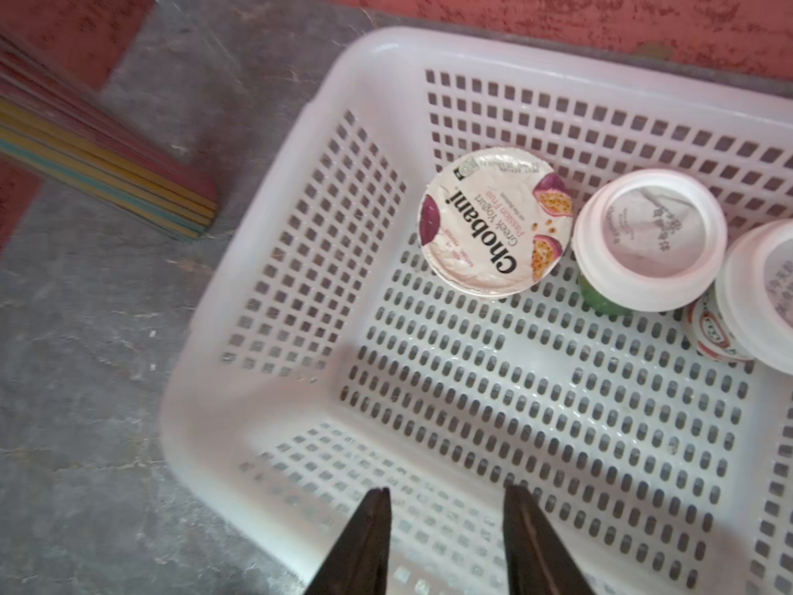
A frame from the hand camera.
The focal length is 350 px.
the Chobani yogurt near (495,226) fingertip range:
16.4 cm.
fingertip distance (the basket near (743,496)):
22.0 cm.
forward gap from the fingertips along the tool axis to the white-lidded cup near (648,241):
12.1 cm.
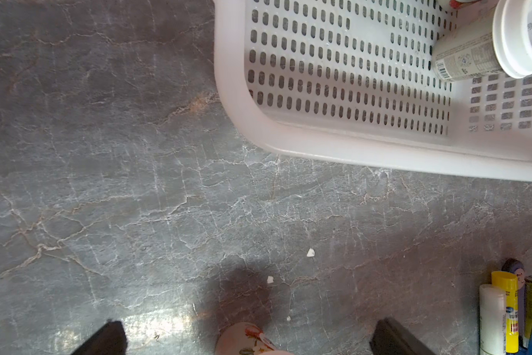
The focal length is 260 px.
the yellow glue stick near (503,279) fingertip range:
41.9 cm.
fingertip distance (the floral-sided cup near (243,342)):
13.1 cm.
